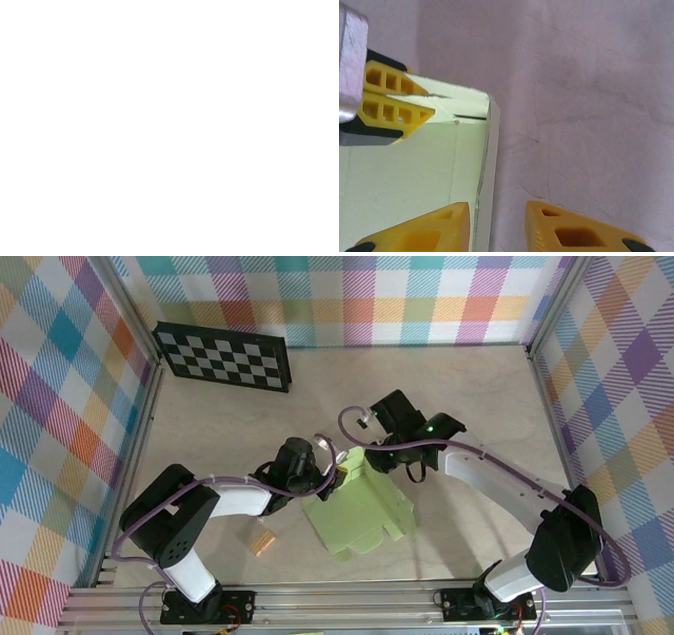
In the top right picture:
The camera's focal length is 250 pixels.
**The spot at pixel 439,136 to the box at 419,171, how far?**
39 mm

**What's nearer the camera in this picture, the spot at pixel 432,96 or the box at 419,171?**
the spot at pixel 432,96

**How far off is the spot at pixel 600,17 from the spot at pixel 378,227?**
306 mm

